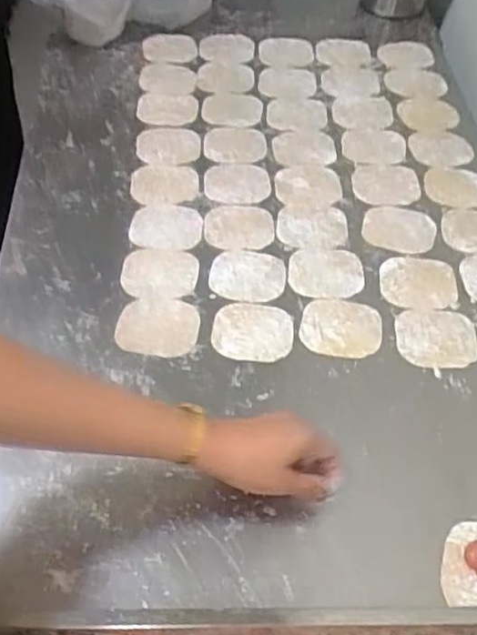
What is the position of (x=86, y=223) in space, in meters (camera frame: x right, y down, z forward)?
(-0.181, -0.112, 0.788)

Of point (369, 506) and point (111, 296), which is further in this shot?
point (111, 296)

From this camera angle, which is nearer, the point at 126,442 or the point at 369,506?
the point at 126,442

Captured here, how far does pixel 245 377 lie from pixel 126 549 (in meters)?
0.204

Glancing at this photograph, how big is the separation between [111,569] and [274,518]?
0.473 ft

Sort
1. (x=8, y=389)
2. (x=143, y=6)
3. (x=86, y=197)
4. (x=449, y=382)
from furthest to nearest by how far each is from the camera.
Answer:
(x=143, y=6)
(x=86, y=197)
(x=449, y=382)
(x=8, y=389)

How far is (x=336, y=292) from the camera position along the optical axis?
0.734 m

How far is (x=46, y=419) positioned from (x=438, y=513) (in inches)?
13.87

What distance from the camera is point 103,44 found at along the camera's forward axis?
100.3 centimetres

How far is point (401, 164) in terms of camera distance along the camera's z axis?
890 mm

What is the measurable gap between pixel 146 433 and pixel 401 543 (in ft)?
0.816

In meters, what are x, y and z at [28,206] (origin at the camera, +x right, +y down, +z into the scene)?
(-0.256, -0.134, 0.799)

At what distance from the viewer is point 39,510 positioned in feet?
1.765

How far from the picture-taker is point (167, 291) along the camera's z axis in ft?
2.341

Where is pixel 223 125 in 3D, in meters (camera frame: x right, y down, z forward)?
(-0.022, -0.257, 0.918)

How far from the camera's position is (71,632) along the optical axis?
1.452ft

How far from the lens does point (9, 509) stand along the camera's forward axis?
0.535 meters

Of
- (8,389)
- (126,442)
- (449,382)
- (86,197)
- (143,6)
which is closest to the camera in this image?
(8,389)

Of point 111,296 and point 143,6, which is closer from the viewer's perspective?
point 111,296

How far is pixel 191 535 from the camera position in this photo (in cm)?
54.0

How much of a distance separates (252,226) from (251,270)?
75 millimetres

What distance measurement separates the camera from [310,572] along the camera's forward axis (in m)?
0.527

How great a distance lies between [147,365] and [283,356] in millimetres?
137
